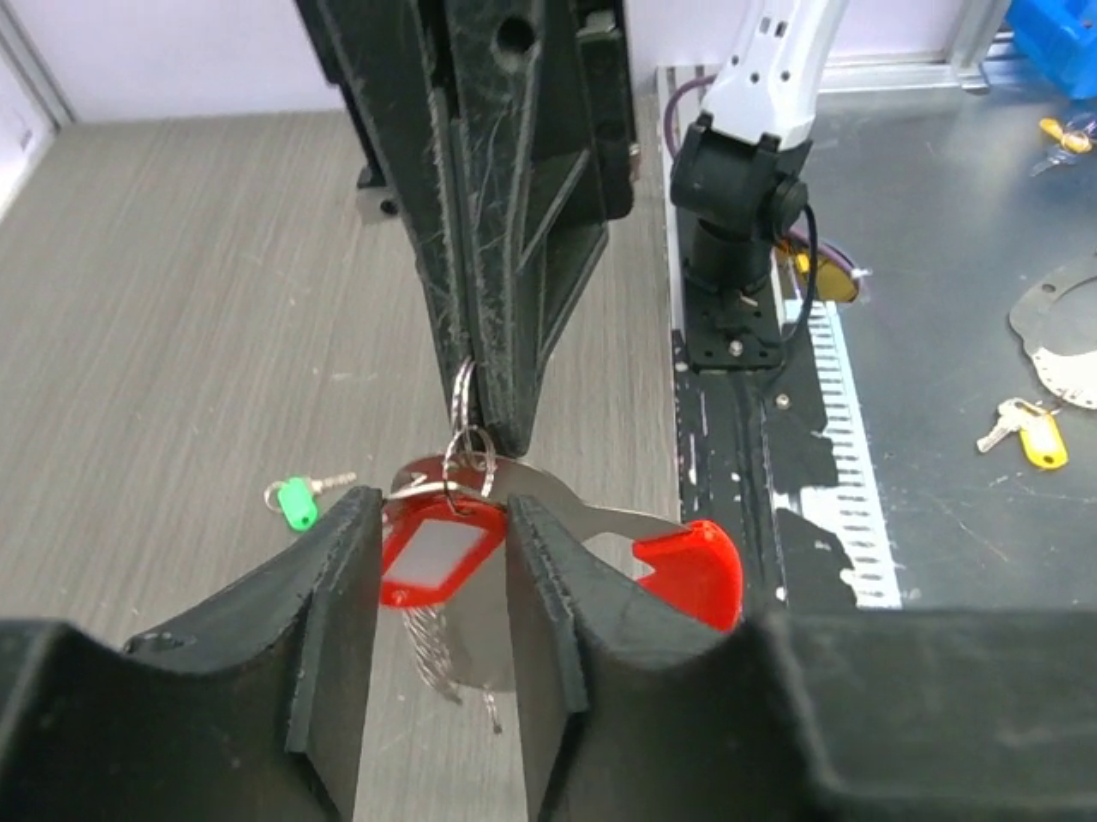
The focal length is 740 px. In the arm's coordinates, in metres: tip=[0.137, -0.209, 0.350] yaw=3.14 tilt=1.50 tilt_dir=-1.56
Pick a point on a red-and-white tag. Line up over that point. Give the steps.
Red-and-white tag: at (432, 559)
Spot straight below the gripper: (449, 530)
Offset right in the picture ~ -0.005 m
Offset up in the picture ~ -0.002 m
Picture right, in the arm's axes = (cos(yaw), sin(yaw)) = (cos(3.14), sin(3.14)) = (-1.000, 0.002)
Picture up, in the arm's axes = (-sin(yaw), cos(yaw)) = (-0.002, -1.000)
Move = offset right * picture right + offset up * picture up = -0.005 * (-1.000, 0.002) + (-0.002) * (-0.002, -1.000) = (0.005, 0.002) m
New position = tip + move = (0.137, -0.209) + (0.005, 0.002) = (0.142, -0.207) m
Length of the move = sqrt(0.005**2 + 0.002**2) = 0.005 m
Lined up already (within 0.02 m)? 0.005 < 0.02, so yes
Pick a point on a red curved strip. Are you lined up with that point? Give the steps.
Red curved strip: at (691, 567)
Spot straight below the gripper: (449, 530)
Offset right in the picture ~ 0.052 m
Offset up in the picture ~ -0.003 m
Picture right, in the arm's axes = (cos(yaw), sin(yaw)) = (cos(3.14), sin(3.14)) = (-1.000, 0.002)
Picture up, in the arm's axes = (-sin(yaw), cos(yaw)) = (-0.002, -1.000)
Move = offset right * picture right + offset up * picture up = 0.052 * (-1.000, 0.002) + (-0.003) * (-0.002, -1.000) = (-0.052, 0.003) m
New position = tip + move = (0.137, -0.209) + (-0.052, 0.003) = (0.085, -0.206) m
Length of the move = sqrt((-0.052)**2 + 0.003**2) = 0.052 m
Lined up (within 0.02 m)? 0.052 >= 0.02, so no
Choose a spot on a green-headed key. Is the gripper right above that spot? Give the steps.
Green-headed key: at (297, 500)
Spot straight below the gripper: (449, 530)
Offset right in the picture ~ -0.164 m
Offset up in the picture ~ 0.195 m
Picture right, in the arm's axes = (cos(yaw), sin(yaw)) = (cos(3.14), sin(3.14)) = (-1.000, 0.002)
Picture up, in the arm's axes = (-sin(yaw), cos(yaw)) = (-0.002, -1.000)
Move = offset right * picture right + offset up * picture up = -0.164 * (-1.000, 0.002) + 0.195 * (-0.002, -1.000) = (0.164, -0.195) m
New position = tip + move = (0.137, -0.209) + (0.164, -0.195) = (0.301, -0.404) m
Length of the move = sqrt(0.164**2 + (-0.195)**2) = 0.255 m
Lined up (within 0.02 m)? 0.255 >= 0.02, so no
